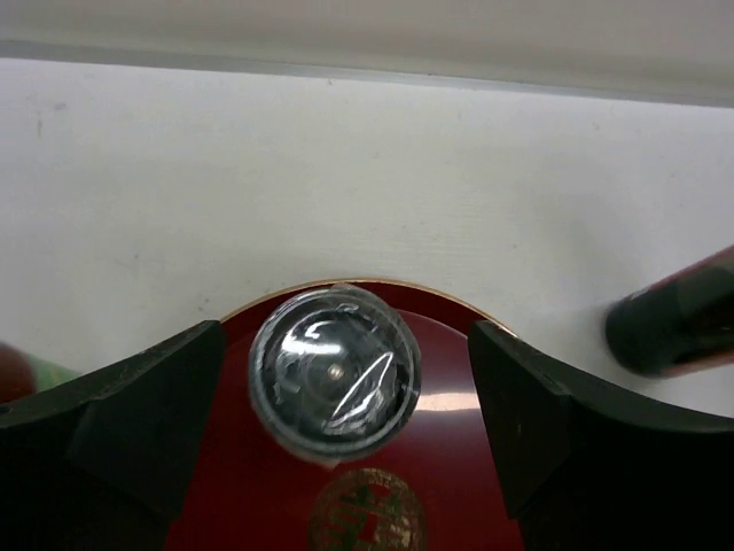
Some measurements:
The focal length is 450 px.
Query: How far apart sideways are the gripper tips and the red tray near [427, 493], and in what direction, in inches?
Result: right: 1.8 inches
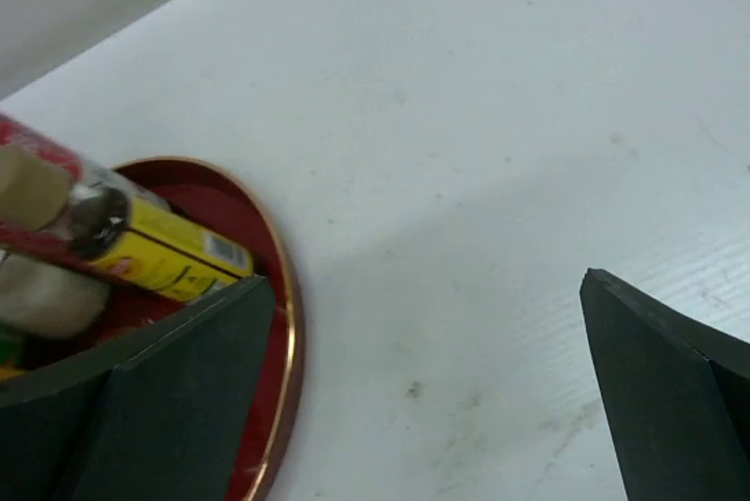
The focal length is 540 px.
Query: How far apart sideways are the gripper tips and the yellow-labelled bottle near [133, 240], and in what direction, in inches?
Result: left: 5.4 inches
